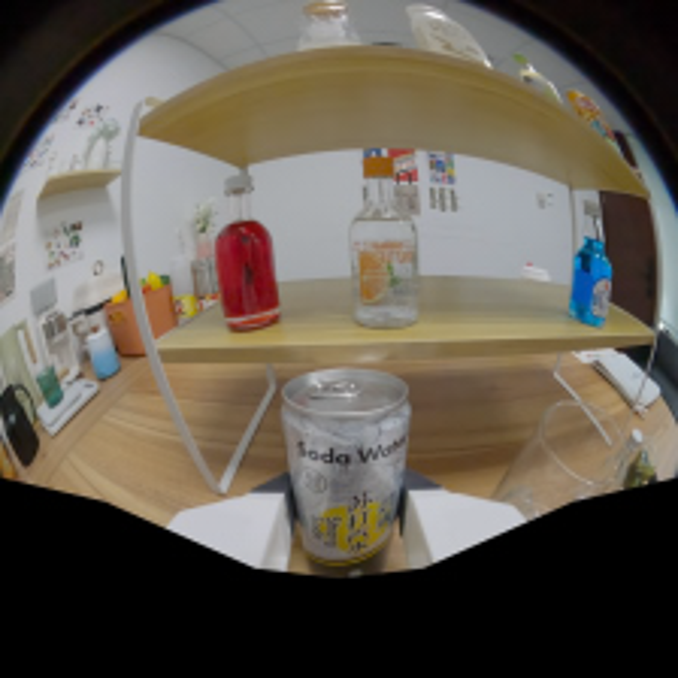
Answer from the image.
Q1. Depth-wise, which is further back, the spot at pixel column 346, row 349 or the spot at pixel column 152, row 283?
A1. the spot at pixel column 152, row 283

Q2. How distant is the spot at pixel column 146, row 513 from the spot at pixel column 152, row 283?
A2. 56 cm

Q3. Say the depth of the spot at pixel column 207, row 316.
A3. 21 cm

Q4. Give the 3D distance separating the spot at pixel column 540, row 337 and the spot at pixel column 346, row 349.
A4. 11 cm

